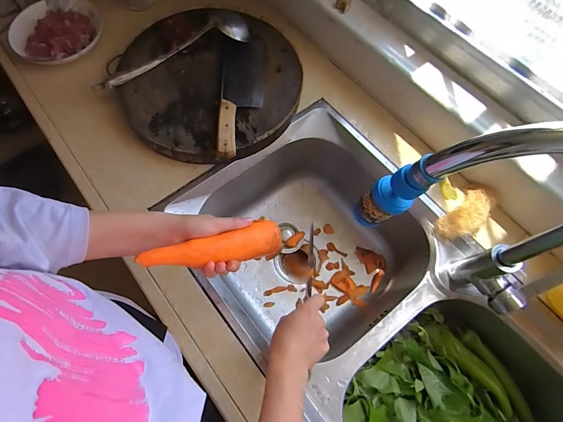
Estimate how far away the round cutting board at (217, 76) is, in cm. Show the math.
Edge pixels: (114, 89), (302, 88)
Actual size: about 38.8 cm
Size in pixels = sqrt((302 - 114)^2 + (89 - 88)^2) = 188 px
Focal length: about 320 px
Depth = focal length * actual size / size in pixels = 320 * 38.8 / 188 = 66.0 cm
